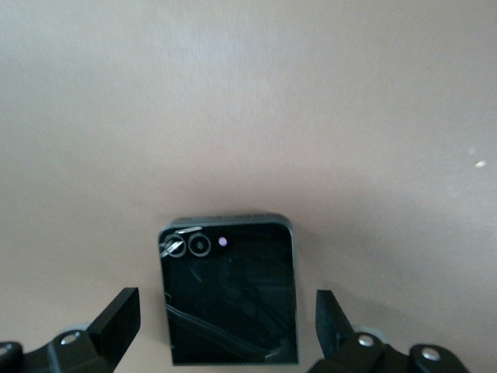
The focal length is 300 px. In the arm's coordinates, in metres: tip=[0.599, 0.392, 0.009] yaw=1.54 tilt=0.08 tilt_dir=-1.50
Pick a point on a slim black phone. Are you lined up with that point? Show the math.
Slim black phone: at (228, 273)
Where the gripper would land: (230, 297)
Gap right in the image: about 0.000 m
Gap up in the image: about 0.014 m
Image right, in the arm's axes = (cos(yaw), sin(yaw)) = (cos(1.54), sin(1.54)) = (0.031, 1.000)
Image up, in the arm's axes = (-sin(yaw), cos(yaw)) = (-1.000, 0.031)
Move = gap right * image right + gap up * image up = 0.000 * (0.031, 1.000) + 0.014 * (-1.000, 0.031) = (-0.014, 0.000) m
Target = tip + move = (0.599, 0.392) + (-0.014, 0.000) = (0.585, 0.392) m
Length of the move = sqrt((-0.014)^2 + 0.000^2) = 0.014 m
Lined up (within 0.02 m)? 0.014 < 0.02, so yes
